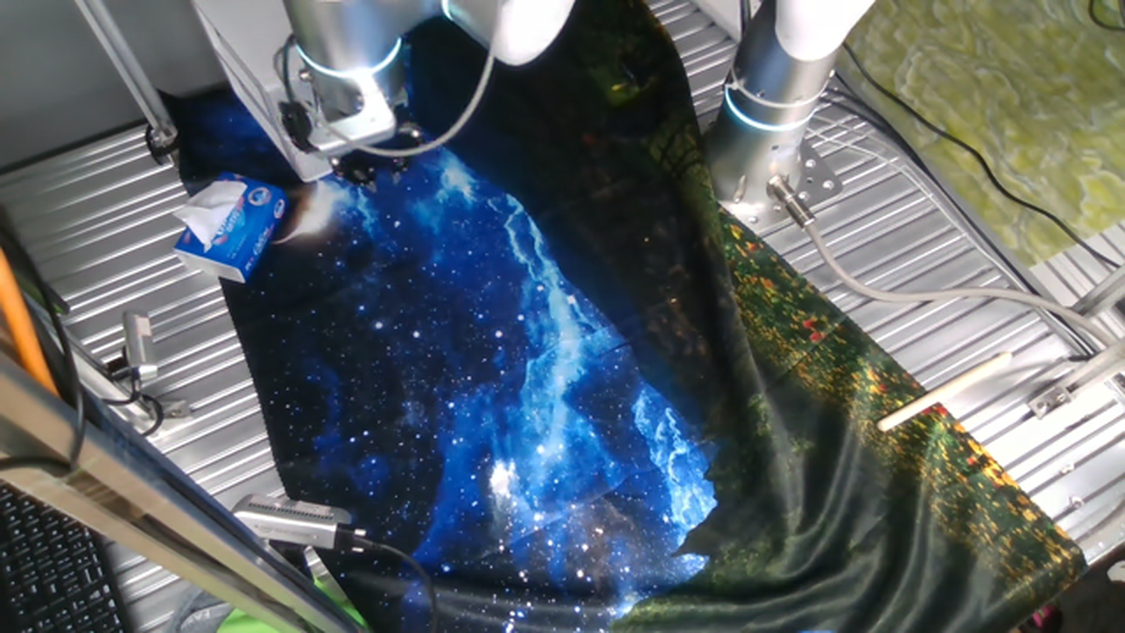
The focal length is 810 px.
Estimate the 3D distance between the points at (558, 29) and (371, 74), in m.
0.184
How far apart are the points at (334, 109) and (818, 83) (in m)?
0.592
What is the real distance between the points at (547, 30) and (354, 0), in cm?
17.2
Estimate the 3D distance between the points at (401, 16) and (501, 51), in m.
0.094
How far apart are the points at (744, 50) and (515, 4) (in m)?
0.424
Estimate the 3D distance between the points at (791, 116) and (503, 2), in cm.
50.0
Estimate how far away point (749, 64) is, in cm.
101.8
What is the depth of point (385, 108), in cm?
83.8
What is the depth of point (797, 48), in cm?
95.4
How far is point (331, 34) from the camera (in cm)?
70.2
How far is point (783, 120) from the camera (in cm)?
106.3
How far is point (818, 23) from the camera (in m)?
0.915
